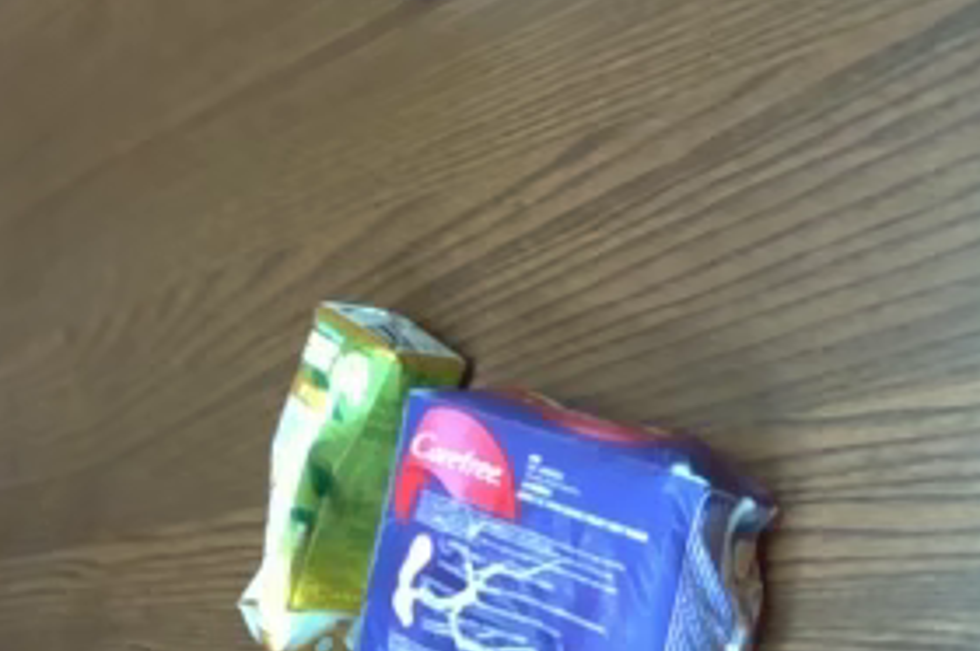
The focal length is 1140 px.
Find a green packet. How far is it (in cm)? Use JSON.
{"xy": [376, 358], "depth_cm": 42.3}
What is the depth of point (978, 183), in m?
0.34
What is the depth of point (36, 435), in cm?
63.6
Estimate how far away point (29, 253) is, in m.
0.67
